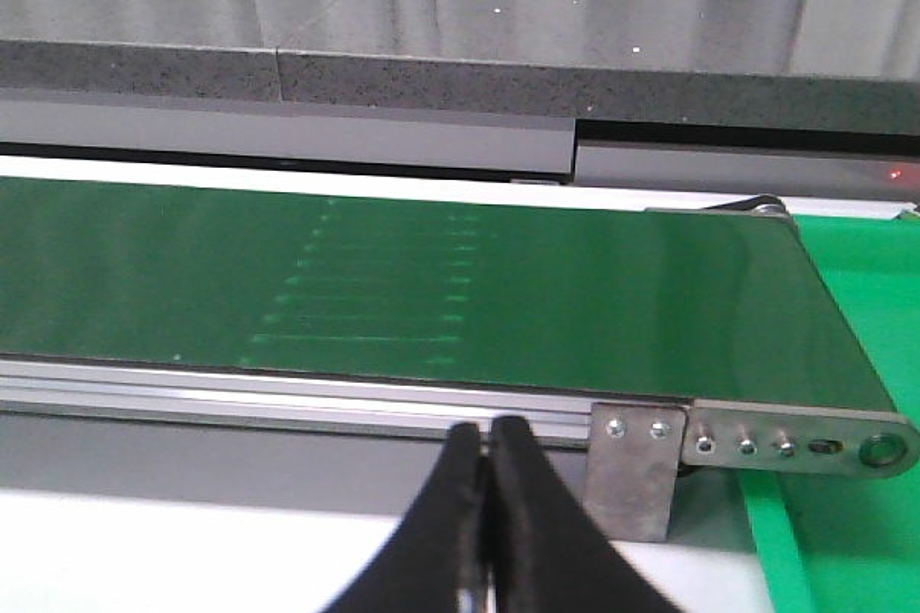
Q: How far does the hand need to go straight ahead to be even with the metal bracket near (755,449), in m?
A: ~0.133 meters.
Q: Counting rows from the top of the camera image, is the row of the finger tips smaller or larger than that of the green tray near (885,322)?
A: Larger.
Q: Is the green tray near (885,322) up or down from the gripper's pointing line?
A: Down.
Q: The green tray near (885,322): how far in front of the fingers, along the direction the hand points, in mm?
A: ~303 millimeters.
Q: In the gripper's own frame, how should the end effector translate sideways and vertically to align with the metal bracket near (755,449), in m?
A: 0.093 meters right / 0.082 meters down.
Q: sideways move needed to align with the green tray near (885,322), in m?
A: 0.227 meters right.
